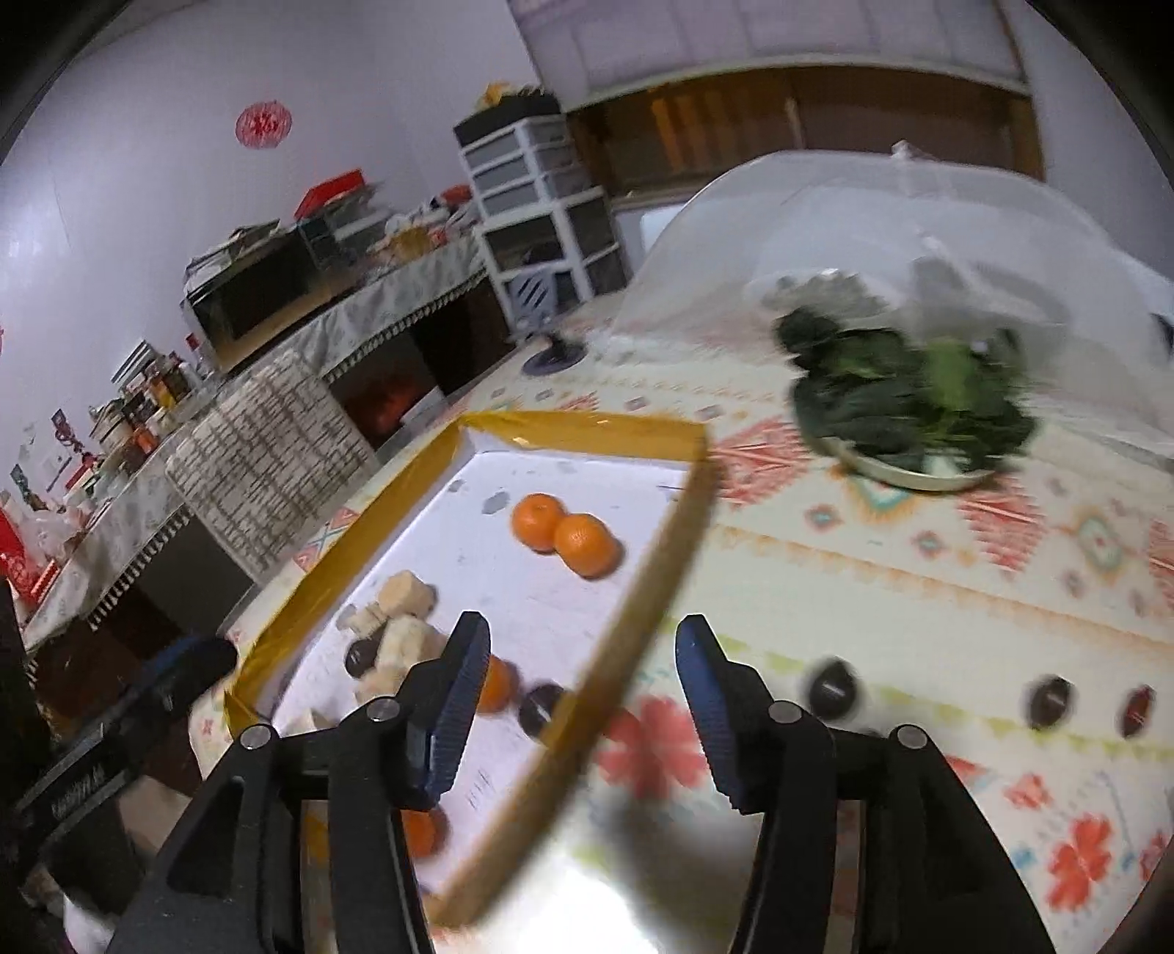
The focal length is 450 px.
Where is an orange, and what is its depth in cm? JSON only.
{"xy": [585, 541], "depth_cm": 24.9}
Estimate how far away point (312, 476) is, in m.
0.864
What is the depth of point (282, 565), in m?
0.393
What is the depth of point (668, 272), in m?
0.439
